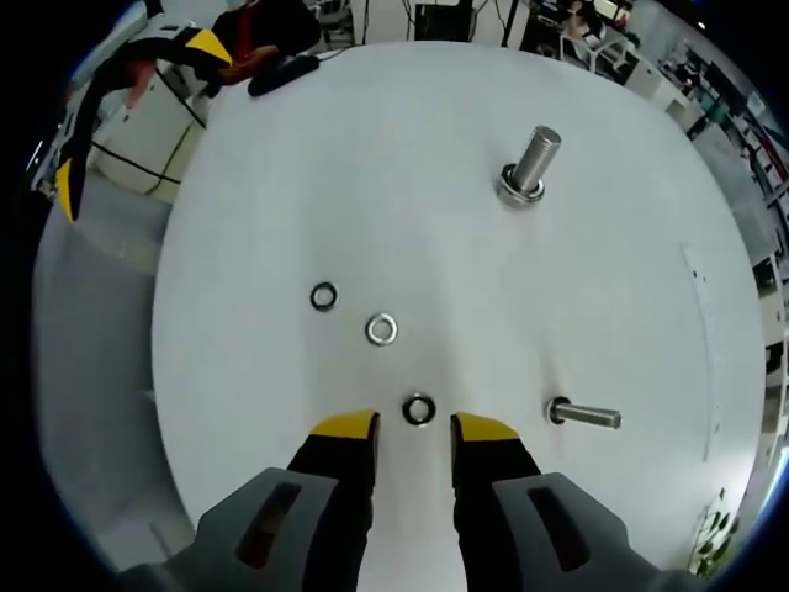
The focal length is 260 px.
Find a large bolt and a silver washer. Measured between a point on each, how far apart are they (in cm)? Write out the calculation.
Large bolt: pixel (522, 188), depth ≈ 15.7 cm
Silver washer: pixel (382, 317), depth ≈ 15.4 cm
Gap across the image ≈ 13.0 cm
Depth gap = 15.7 − 15.4 = 0.3 cm
Distance = √(gap across the image² + depth gap²) = √(13.0² + 0.3²) = 13.0 cm
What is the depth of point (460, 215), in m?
0.17
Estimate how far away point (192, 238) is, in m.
0.17
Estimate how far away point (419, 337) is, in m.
0.15
